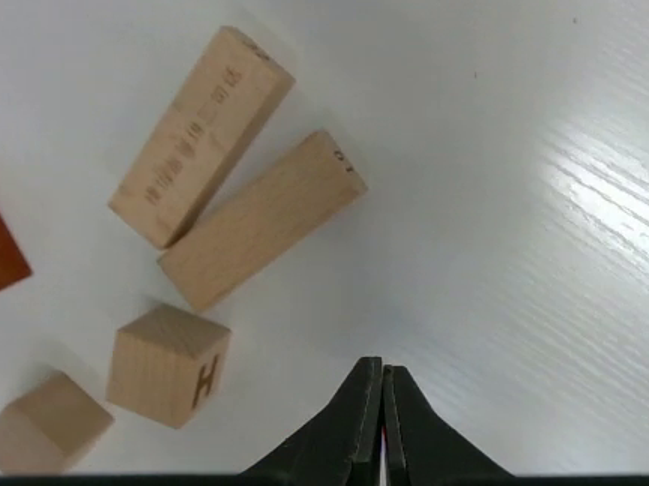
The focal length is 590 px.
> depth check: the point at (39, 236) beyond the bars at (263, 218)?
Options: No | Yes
Yes
